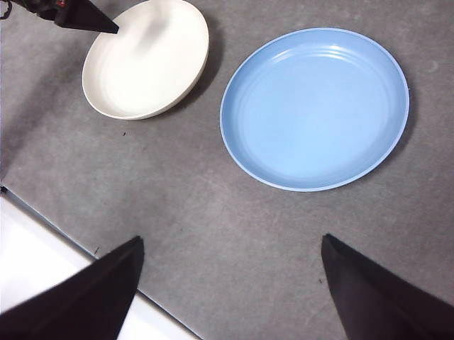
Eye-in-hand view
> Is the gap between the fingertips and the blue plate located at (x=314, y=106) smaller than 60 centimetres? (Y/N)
Y
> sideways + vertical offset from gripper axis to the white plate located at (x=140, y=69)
left by 13.5 centimetres; up by 3.9 centimetres
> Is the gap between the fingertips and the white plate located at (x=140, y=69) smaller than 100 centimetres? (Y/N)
Y
